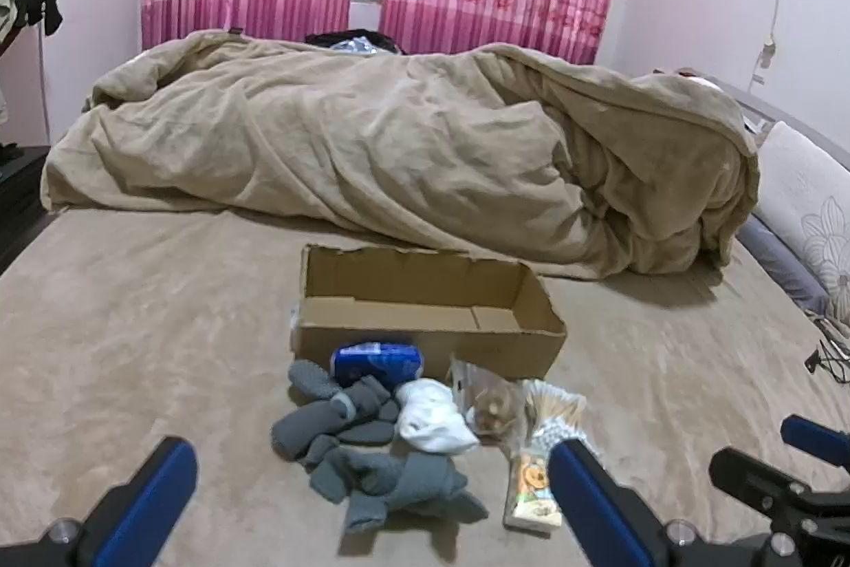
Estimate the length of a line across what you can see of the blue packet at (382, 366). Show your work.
Actual size ≈ 7.6 cm
Opposite edges: (330, 362), (421, 369)
Apparent size = √((421 - 330)² + (369 - 362)²) = 91 px
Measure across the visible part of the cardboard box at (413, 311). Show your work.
Actual size ≈ 27.7 cm
Opposite edges: (300, 300), (565, 327)
Apparent size = √((565 - 300)² + (327 - 300)²) = 266 px
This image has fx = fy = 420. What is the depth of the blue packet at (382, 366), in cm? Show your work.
Distance from the camera = focal length × actual size / apparent size = 420 × 7.6 / 91 = 35.1 cm
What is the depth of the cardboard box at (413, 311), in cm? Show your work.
Distance from the camera = focal length × actual size / apparent size = 420 × 27.7 / 266 = 43.7 cm
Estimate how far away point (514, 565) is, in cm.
27.8
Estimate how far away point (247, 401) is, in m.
0.351
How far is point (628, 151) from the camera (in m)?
0.472
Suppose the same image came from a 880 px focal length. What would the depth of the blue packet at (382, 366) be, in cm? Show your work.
Distance from the camera = focal length × actual size / apparent size = 880 × 7.6 / 91 = 73.5 cm
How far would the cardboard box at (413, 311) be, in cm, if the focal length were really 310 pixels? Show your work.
Distance from the camera = focal length × actual size / apparent size = 310 × 27.7 / 266 = 32.3 cm
